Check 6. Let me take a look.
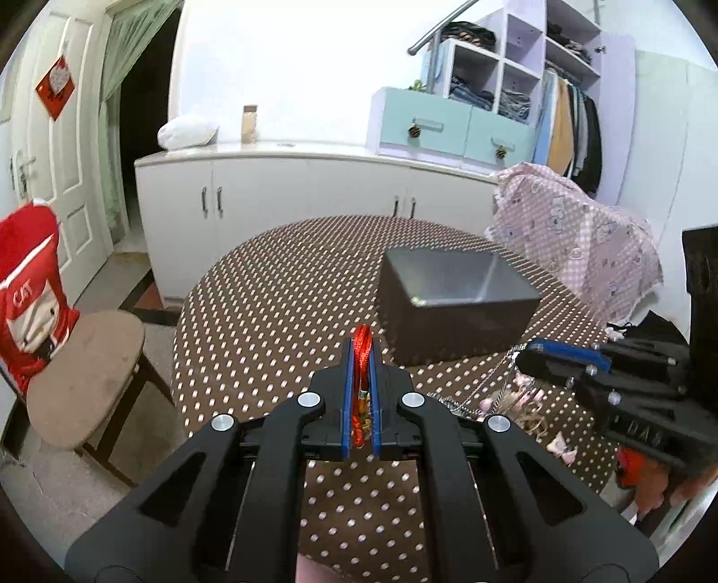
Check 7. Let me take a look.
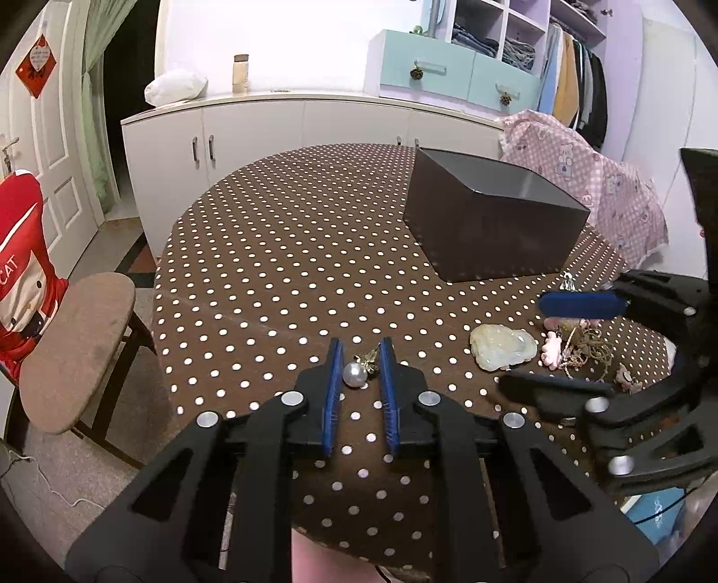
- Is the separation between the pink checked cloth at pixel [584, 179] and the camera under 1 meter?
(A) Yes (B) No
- (A) Yes
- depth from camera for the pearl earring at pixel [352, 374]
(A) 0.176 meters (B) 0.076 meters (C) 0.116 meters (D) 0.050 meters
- (C) 0.116 meters
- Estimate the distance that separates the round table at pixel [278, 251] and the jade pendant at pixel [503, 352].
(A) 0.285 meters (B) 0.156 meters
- (B) 0.156 meters
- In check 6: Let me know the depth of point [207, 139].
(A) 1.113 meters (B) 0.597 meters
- (A) 1.113 meters
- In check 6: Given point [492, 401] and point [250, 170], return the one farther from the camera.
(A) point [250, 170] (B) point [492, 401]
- (A) point [250, 170]
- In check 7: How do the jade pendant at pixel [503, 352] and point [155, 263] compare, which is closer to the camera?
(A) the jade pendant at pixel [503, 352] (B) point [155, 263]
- (A) the jade pendant at pixel [503, 352]
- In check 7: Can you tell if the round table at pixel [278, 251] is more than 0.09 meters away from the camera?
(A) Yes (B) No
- (A) Yes
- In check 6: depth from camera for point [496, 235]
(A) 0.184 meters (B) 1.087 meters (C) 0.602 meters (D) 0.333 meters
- (B) 1.087 meters
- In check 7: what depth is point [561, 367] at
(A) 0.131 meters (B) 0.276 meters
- (A) 0.131 meters
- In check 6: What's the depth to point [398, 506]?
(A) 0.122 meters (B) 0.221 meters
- (A) 0.122 meters
